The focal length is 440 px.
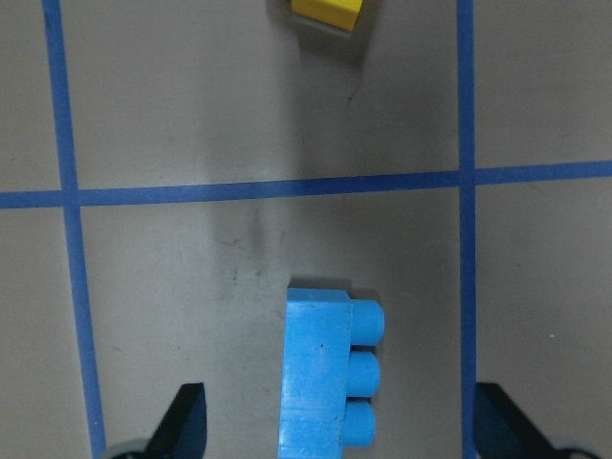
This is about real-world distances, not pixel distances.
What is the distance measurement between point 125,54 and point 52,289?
5.80 inches

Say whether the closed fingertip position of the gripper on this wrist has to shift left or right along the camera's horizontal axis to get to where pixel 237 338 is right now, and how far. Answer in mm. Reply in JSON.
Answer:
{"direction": "left", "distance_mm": 57}

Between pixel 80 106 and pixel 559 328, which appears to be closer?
pixel 80 106

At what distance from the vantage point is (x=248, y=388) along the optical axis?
0.927 feet

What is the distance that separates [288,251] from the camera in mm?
273

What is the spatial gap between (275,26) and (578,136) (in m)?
0.193

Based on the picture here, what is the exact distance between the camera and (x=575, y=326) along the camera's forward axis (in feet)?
0.936

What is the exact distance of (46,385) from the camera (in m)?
0.277

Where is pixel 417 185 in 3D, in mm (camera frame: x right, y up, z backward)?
(66, 28, -270)

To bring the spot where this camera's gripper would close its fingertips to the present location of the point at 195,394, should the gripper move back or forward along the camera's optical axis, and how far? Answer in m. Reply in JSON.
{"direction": "back", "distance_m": 0.025}

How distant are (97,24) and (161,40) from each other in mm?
37

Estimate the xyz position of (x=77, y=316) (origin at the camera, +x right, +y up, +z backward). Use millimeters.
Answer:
(-142, -52, -273)

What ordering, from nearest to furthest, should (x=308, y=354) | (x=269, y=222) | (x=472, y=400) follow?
(x=308, y=354), (x=269, y=222), (x=472, y=400)

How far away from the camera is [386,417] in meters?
0.289

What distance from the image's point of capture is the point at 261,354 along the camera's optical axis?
0.919 feet

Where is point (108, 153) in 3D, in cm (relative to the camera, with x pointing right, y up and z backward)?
(-11.8, 4.6, -26.1)

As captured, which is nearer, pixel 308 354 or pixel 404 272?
pixel 308 354

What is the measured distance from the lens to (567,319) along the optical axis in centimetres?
28.4

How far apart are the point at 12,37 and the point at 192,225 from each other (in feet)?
0.481

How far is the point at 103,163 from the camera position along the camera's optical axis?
0.262 meters

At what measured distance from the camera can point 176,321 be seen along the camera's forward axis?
0.275 metres

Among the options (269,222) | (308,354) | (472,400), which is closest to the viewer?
(308,354)

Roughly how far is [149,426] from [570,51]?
0.348m

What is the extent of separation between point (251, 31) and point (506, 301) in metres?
0.226

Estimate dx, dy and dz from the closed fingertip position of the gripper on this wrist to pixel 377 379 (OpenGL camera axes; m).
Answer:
(0.028, -0.029, -0.100)

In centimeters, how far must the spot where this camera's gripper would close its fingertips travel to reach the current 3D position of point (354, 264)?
12.1
